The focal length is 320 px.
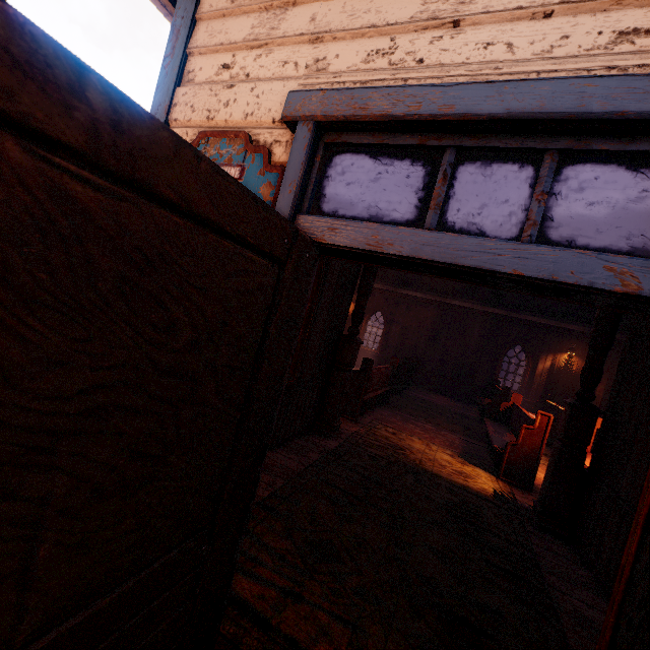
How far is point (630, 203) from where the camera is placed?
3891mm

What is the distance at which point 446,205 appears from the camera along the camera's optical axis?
4578mm

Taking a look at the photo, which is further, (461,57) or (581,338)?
(581,338)

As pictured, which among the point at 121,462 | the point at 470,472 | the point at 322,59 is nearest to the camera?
the point at 121,462

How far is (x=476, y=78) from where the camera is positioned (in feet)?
4.28

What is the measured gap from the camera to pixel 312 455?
177 inches

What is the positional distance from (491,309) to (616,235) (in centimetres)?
1025

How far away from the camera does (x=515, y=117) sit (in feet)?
3.69

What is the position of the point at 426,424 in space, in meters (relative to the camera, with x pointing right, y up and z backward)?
(2.51, -2.46, -8.08)

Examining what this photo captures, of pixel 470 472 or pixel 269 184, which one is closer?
pixel 269 184

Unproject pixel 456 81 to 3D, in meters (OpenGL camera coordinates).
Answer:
(0.54, 1.00, -1.33)

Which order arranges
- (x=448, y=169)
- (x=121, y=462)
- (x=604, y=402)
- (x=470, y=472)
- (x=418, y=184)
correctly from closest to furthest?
(x=121, y=462) → (x=448, y=169) → (x=418, y=184) → (x=470, y=472) → (x=604, y=402)

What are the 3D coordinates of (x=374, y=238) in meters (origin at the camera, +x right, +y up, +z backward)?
(0.21, 0.36, -1.35)

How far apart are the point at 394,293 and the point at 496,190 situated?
35.6 ft

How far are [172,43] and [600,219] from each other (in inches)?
183

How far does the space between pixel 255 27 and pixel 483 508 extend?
5.29 meters

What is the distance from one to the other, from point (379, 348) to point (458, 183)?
36.4 feet

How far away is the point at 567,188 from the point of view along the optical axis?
423cm

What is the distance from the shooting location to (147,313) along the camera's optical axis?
2.63 feet

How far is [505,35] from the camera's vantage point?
1.30 meters

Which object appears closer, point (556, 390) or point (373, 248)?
point (373, 248)

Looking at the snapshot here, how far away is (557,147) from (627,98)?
0.65 ft

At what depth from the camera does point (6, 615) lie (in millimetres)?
684
